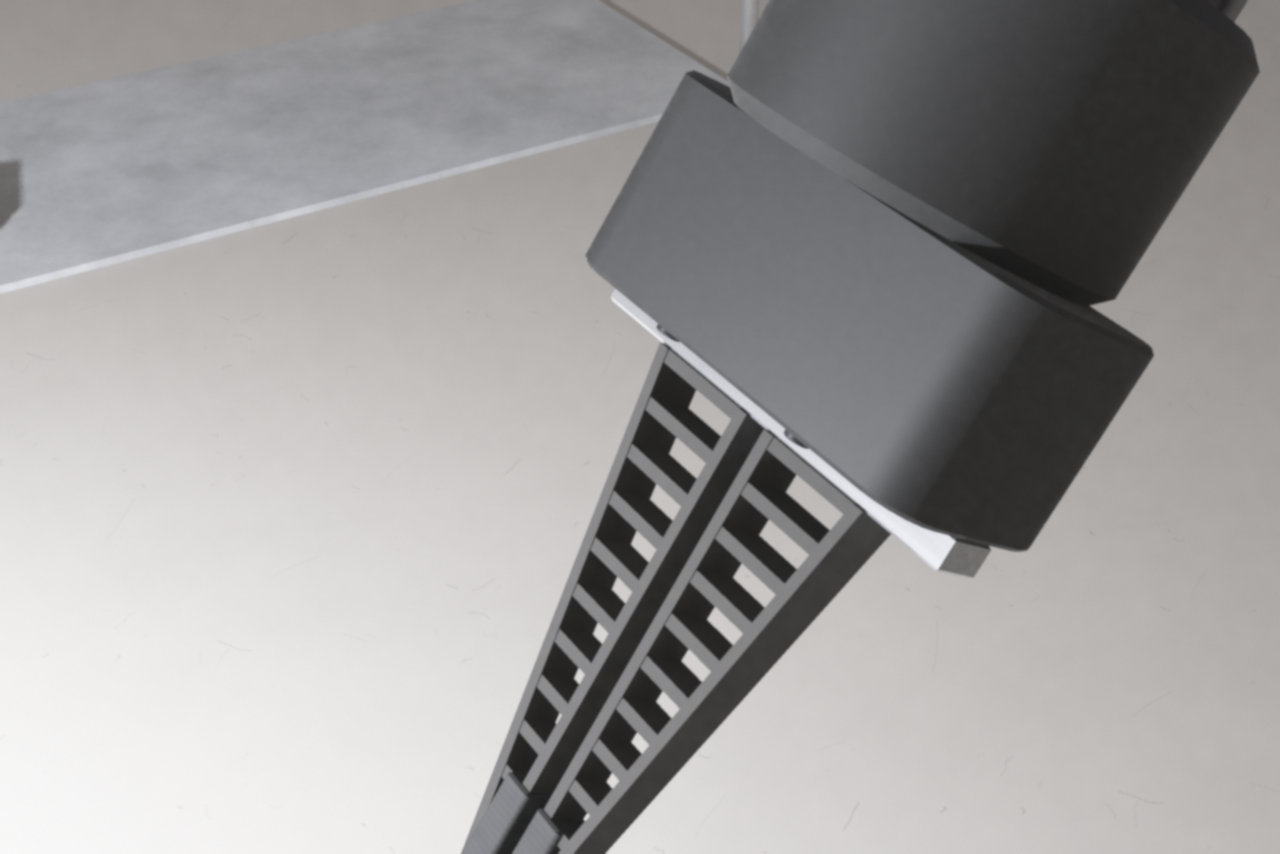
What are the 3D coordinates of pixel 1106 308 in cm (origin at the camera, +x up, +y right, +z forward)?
(7.5, 29.4, 114.2)

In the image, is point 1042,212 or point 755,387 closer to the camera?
point 1042,212

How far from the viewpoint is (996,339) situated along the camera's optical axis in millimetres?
251

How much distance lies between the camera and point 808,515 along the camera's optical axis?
29.5 centimetres

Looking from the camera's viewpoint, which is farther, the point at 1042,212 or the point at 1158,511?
the point at 1158,511

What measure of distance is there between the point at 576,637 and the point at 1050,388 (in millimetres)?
102

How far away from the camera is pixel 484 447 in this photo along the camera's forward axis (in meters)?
1.007

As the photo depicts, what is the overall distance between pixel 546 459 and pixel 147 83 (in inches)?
22.70

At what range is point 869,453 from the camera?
25.9 cm

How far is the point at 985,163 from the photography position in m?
0.251

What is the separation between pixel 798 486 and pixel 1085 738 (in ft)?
0.733

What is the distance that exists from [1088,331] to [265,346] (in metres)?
0.883

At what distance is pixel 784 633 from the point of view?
0.953ft

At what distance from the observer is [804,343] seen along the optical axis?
27.1cm

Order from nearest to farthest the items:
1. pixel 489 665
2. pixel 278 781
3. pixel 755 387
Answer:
pixel 755 387
pixel 278 781
pixel 489 665

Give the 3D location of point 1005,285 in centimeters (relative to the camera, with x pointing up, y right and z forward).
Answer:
(2.0, 5.0, 25.0)

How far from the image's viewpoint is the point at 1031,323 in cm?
25.0

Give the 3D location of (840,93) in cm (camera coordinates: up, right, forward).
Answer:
(4.7, 2.8, 25.7)

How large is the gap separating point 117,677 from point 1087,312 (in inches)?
26.48

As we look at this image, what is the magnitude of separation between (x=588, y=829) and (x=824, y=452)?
0.274ft

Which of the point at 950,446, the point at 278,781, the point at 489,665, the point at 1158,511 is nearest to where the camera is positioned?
the point at 950,446

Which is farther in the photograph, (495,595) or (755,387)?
(495,595)

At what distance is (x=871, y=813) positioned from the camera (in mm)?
787
